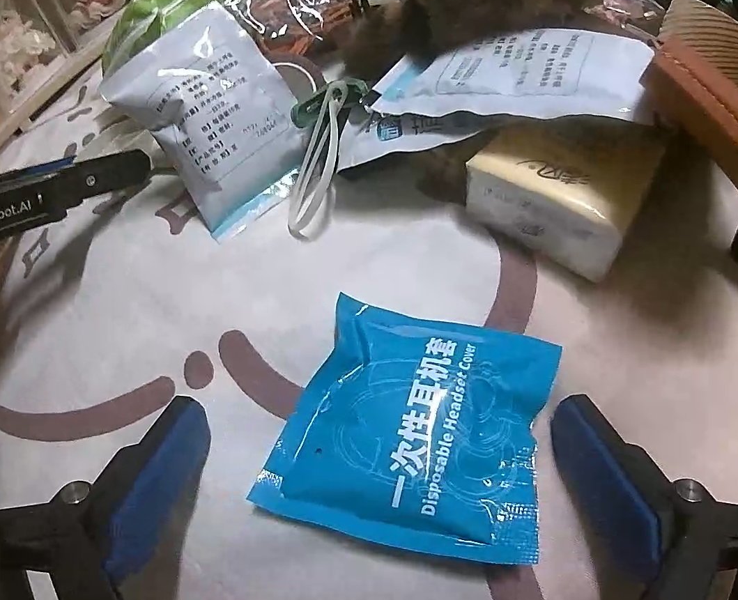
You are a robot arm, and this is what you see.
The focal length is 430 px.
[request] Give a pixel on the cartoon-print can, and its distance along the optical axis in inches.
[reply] I'd need a view that shows the cartoon-print can, and this one doesn't.
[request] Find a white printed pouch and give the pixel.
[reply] (212,113)
